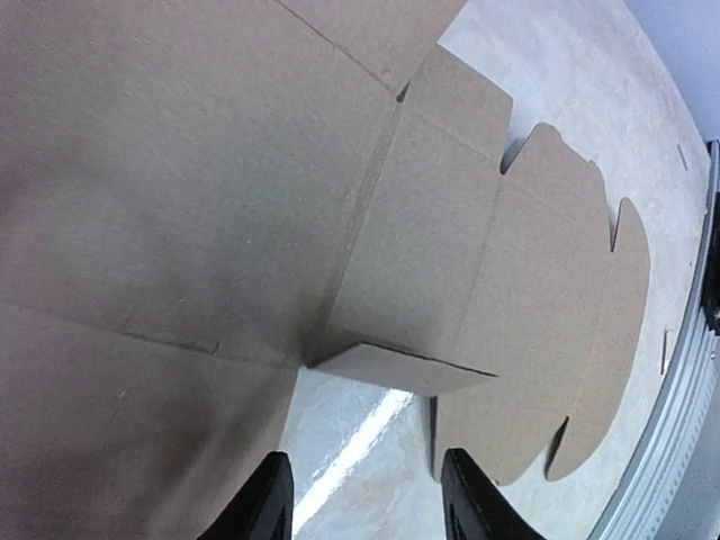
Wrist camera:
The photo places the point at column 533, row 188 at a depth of 20.2 centimetres.
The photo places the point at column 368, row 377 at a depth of 15.7 centimetres.
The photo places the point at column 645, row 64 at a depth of 31.6 centimetres.
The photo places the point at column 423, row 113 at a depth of 17.0 centimetres.
